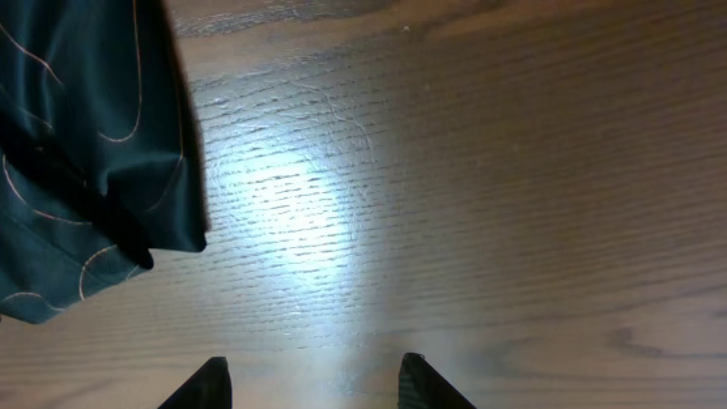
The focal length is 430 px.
How should I move — left/right, up/down — so the gripper aims at the black fabric at (50,165)? No need to be exact. Tell me briefly. -> Adjust 12 cm left and 2 cm up.
Along the line the hand is pointing, how far ahead of the fingertips does the black fabric at (50,165) lie? No need to be exact. Tell me briefly. -> It's 11 cm.
